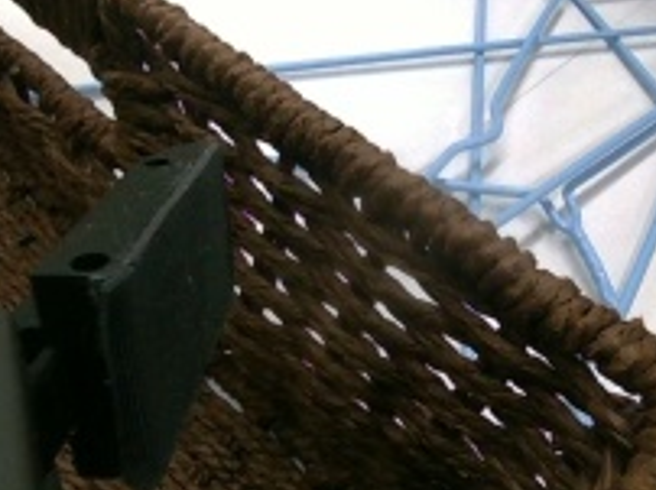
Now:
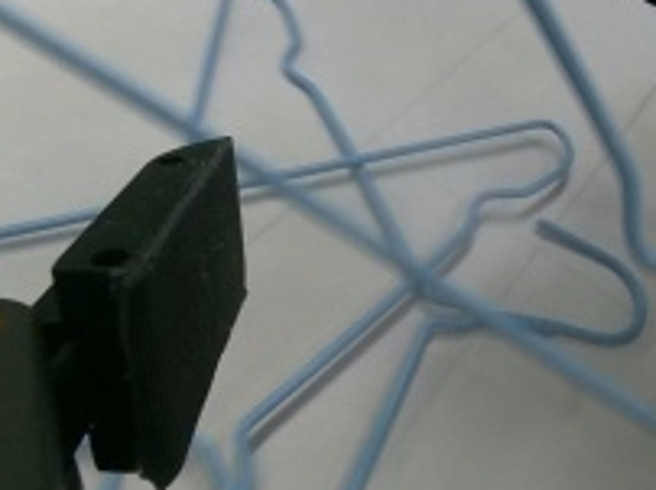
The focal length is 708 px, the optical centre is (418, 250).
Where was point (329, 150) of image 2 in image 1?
[588, 27]
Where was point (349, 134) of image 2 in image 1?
[602, 17]
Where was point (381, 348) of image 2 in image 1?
[655, 158]
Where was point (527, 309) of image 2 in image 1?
out of view
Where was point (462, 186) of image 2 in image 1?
out of view
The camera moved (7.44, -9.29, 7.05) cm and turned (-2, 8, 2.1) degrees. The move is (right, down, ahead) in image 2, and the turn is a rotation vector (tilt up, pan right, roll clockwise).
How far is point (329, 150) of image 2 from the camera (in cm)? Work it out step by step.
In image 1: (588, 27)
Lens distortion: small
Corrected for the turn = (588, 27) rotated by (2, -8, -2.1) degrees = (479, 1)
Parallax in x = 479 - 329 = 150 px
Pixels from centre = 479 - 418 = 61 px
Depth = (focal length * move right - pixels from centre * move ahead) / parallax = (708 * 7.44 - 61 * 7.05) / 150 = (5267.52 - 430.05) / 150 = 4837.47 / 150 = 32.2 cm
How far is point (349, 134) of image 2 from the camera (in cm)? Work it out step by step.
In image 1: (602, 17)
Lens distortion: small
Corrected for the turn = (602, 17) rotated by (2, -8, -2.1) degrees = (492, -9)
Parallax in x = 492 - 349 = 143 px
Pixels from centre = 492 - 418 = 74 px
Depth = (focal length * move right - pixels from centre * move ahead) / parallax = (708 * 7.44 - 74 * 7.05) / 143 = (5267.52 - 521.7) / 143 = 4745.82 / 143 = 33.2 cm
